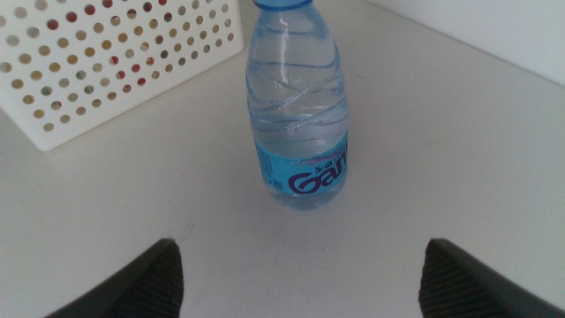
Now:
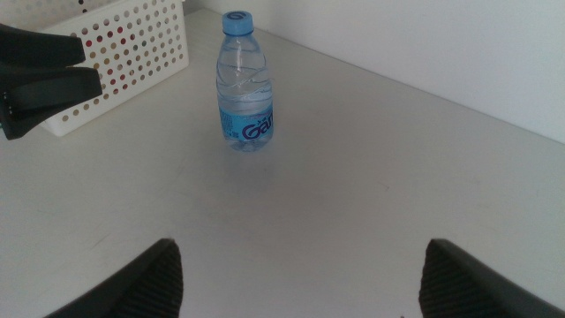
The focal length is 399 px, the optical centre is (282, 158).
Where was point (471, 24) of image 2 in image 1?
out of view
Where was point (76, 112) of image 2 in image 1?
[65, 119]
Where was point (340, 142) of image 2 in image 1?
[472, 209]
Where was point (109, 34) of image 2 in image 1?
[107, 2]
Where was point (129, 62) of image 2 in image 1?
[145, 45]
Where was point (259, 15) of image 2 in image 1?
out of view
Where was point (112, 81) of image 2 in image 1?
[119, 74]
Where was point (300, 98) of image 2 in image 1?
[403, 112]
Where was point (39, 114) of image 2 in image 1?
moved
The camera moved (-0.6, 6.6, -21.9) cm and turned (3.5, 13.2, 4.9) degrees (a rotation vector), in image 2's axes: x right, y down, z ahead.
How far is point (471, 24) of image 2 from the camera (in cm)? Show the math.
Same point in image 1: out of view, so can't triangulate
Depth ≈ 50.9 cm
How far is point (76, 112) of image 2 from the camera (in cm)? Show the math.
Same point in image 1: (65, 119)
Lens distortion: small
Without the rotation = (65, 119) rotated by (-3.5, -13.2, -4.9) degrees = (-75, 165)
Parallax in x = -75 - 76 = -151 px
Pixels from centre = -75 - 282 = -357 px
Depth = (focal length · move right - pixels from centre · move ahead) / parallax = (399 · (-0.6) - (-357) · (-21.9)) / (-151) = (-239.4 - 7818.3) / (-151) = -8057.7 / (-151) = 53.4 cm
